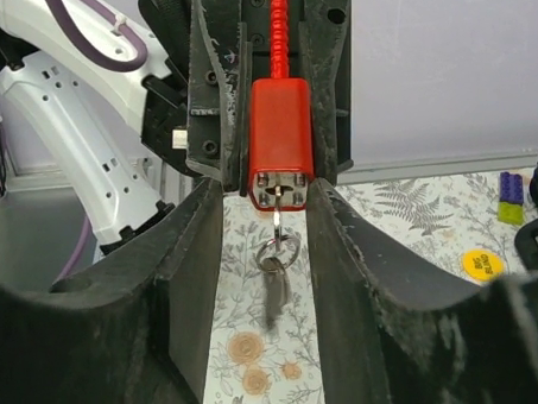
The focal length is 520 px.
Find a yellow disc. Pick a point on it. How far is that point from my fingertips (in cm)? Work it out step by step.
Where the fingertips would meet: pixel (263, 189), depth: about 14.9 cm
Yellow disc: pixel (482, 263), depth: about 65.7 cm
Ahead = object depth - fingertip depth = 65.7 - 14.9 = 50.8 cm
Right of the fingertips: about 27.9 cm
Down from the fingertips: about 15.8 cm
Straight-line distance = sqrt(ahead^2 + right^2 + down^2) = sqrt(50.8^2 + 27.9^2 + 15.8^2) = 60.1 cm
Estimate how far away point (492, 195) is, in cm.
76.9
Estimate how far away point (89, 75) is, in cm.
40.1
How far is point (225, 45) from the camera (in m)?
0.190
